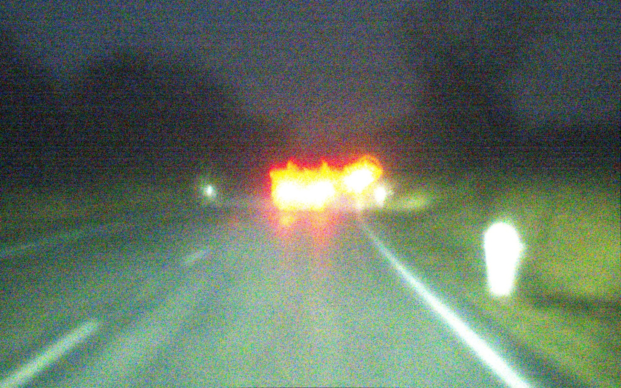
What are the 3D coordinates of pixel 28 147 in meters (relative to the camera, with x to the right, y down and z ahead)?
(-10.89, -1.66, 43.15)

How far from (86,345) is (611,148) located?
23.8 metres

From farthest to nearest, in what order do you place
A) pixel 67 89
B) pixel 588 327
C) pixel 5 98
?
pixel 67 89
pixel 5 98
pixel 588 327

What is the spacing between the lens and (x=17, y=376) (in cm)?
822

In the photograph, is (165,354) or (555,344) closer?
(165,354)

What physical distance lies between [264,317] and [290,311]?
0.65 meters

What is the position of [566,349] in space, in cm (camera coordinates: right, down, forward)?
(225, 138, 967)

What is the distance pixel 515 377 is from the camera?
845 cm

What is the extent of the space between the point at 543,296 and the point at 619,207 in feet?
28.7

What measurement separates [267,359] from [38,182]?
106ft

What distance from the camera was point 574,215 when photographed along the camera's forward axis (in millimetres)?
26097

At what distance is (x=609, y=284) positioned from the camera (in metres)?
16.5

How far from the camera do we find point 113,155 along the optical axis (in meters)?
55.3

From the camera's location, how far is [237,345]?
9.76 m

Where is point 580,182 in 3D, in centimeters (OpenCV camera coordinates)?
(713, -21, 2904)

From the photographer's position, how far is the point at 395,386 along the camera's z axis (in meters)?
8.01

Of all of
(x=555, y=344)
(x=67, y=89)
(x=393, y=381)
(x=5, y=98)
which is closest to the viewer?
(x=393, y=381)

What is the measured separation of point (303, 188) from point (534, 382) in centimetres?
3493

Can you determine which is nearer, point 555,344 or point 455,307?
point 555,344

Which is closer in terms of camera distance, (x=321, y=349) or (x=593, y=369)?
(x=593, y=369)

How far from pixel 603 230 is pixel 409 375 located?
47.7 feet

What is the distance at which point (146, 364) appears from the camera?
9.03 metres

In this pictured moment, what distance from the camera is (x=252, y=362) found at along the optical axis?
896cm
